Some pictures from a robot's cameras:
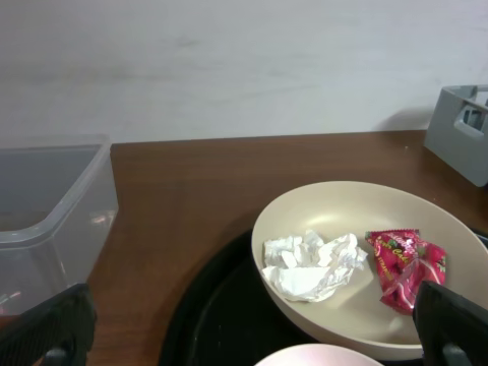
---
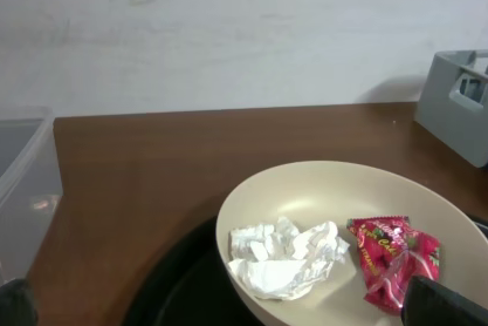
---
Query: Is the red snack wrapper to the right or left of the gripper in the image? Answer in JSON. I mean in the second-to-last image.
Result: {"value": "right"}
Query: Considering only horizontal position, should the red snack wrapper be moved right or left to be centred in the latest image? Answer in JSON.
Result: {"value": "left"}
